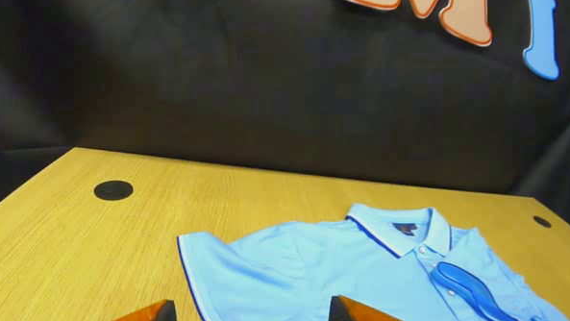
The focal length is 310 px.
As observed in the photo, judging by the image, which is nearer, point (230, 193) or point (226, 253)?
point (226, 253)

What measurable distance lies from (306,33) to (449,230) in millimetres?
386

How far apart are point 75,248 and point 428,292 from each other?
1.203 feet

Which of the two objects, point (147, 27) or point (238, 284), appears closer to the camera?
point (238, 284)

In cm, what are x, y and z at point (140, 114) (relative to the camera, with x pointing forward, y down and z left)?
(44.3, -8.5, 22.6)

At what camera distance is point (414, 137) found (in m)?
0.52

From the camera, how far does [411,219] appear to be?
0.43m

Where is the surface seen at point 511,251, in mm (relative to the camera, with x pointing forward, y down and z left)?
(398, 166, -393)

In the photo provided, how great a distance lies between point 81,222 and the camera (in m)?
0.28

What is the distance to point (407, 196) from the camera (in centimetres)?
52.6

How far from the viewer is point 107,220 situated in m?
0.30

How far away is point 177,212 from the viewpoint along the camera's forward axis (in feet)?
1.15

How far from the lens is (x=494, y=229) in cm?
46.4

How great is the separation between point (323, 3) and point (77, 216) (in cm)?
45.9

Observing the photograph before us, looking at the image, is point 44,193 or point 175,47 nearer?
point 44,193

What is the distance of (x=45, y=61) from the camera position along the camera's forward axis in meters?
0.36

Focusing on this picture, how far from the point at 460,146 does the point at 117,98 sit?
0.63 metres

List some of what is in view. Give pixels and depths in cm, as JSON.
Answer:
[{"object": "light blue polo shirt", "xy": [403, 303], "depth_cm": 25.5}, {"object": "collar", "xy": [403, 228], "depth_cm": 40.5}, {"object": "wooden table", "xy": [66, 255], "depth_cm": 22.8}]
